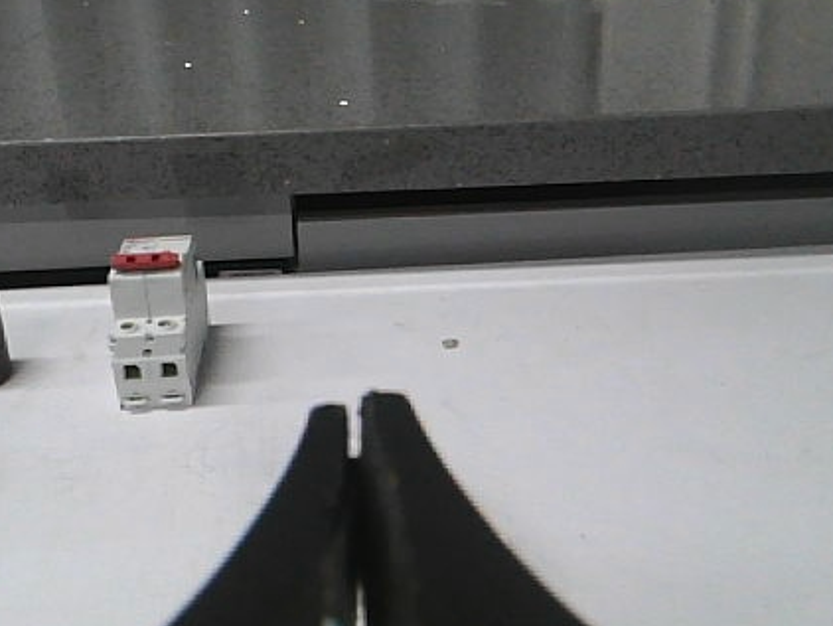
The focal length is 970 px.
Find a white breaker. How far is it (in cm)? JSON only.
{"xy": [156, 289], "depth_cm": 45.7}
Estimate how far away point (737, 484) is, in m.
0.403
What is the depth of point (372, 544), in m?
0.089
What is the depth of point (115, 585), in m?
0.368
